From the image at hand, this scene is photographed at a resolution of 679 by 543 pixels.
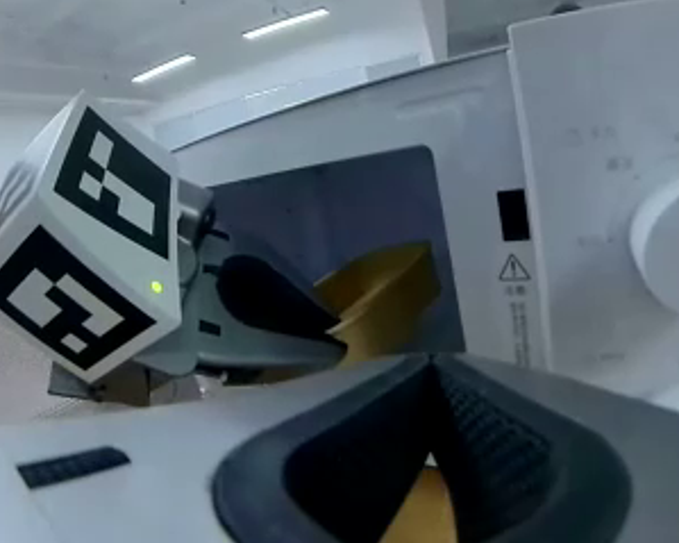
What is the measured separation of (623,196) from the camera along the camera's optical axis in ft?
0.250

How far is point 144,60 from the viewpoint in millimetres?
5145

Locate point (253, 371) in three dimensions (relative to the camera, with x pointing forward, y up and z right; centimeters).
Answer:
(19.7, -5.5, -4.8)

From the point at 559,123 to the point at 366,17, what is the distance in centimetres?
583.4

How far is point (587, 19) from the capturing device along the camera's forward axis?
61 mm

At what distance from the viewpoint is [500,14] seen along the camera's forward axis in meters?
4.441

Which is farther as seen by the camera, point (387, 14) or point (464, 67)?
point (387, 14)

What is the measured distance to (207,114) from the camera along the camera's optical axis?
5639mm

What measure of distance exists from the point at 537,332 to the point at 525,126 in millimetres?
98

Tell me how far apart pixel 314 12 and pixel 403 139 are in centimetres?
482.7

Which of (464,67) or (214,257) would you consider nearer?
(464,67)

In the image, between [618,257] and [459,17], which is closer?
[618,257]

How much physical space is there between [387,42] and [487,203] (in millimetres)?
5664

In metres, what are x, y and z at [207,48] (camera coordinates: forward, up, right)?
(5.093, 3.577, -2.449)

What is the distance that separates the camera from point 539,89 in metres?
0.080

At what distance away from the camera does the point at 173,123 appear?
228.69 inches

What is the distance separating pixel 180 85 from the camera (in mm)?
5445
